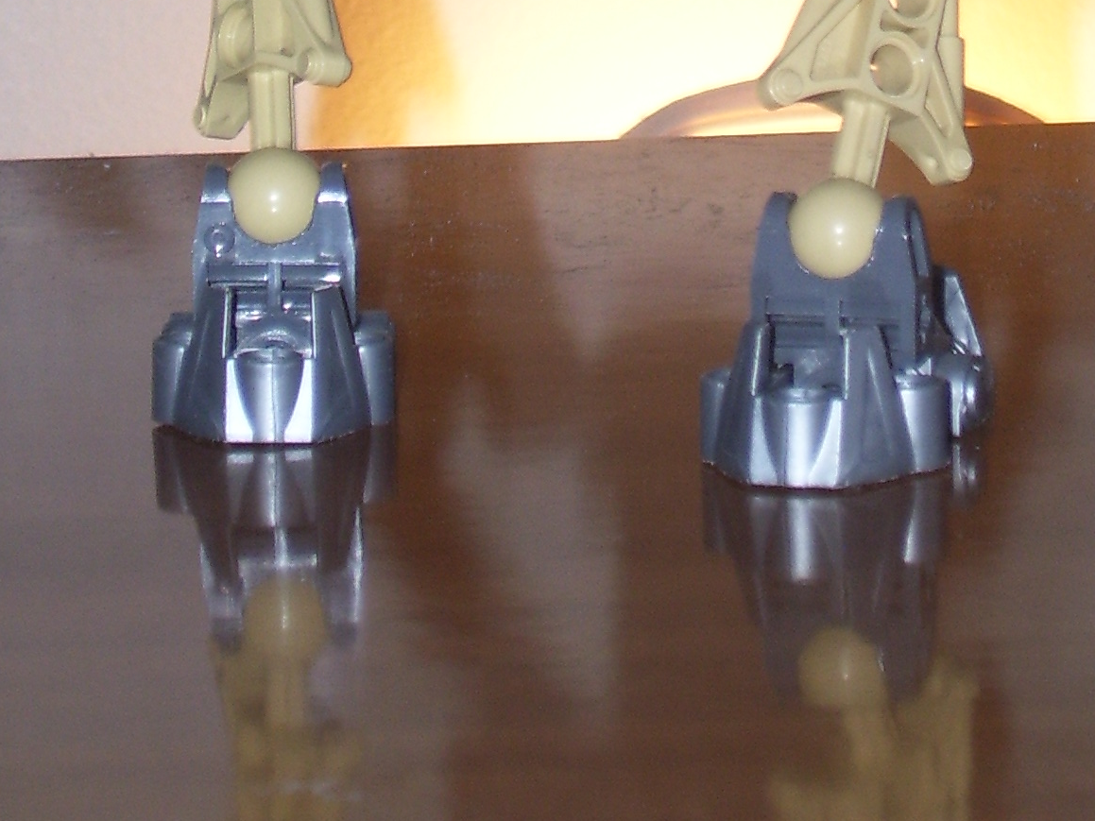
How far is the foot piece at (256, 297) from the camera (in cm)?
59.7
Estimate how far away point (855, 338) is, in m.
0.556
